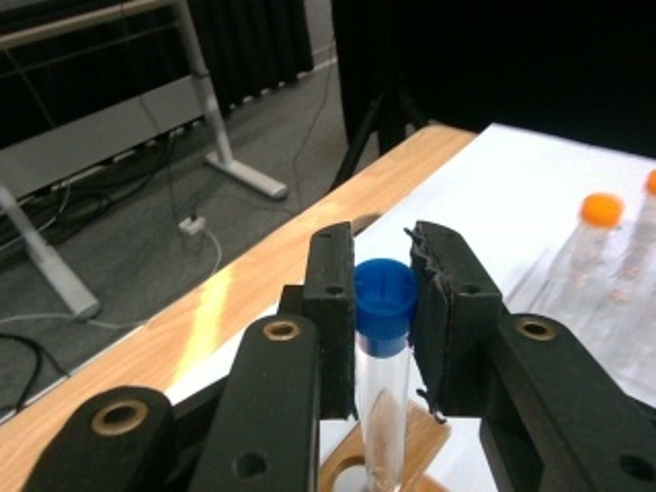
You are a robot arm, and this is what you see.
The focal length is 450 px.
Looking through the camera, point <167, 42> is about 191.6 centimeters away.
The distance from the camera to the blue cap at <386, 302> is 8.7 centimeters.
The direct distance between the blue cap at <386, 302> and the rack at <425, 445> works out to 13.5 centimeters.
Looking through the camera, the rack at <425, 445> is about 19.4 centimeters away.
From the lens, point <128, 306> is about 132.5 centimeters away.
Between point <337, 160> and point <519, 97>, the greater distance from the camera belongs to point <337, 160>.
